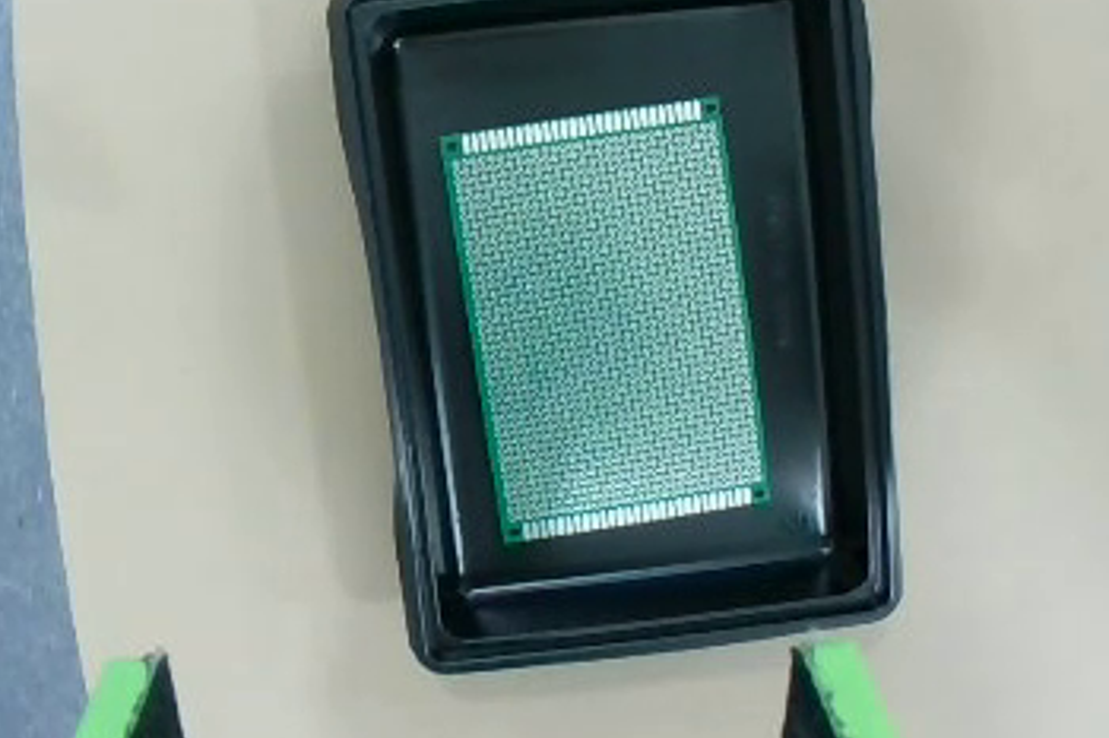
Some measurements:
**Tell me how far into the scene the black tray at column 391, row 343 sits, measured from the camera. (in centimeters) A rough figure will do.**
Close to 29cm.

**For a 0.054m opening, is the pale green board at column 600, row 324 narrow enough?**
no

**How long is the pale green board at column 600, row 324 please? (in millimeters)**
Looks like 119mm.

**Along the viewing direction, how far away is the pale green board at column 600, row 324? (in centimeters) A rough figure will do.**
Estimated at 32cm.

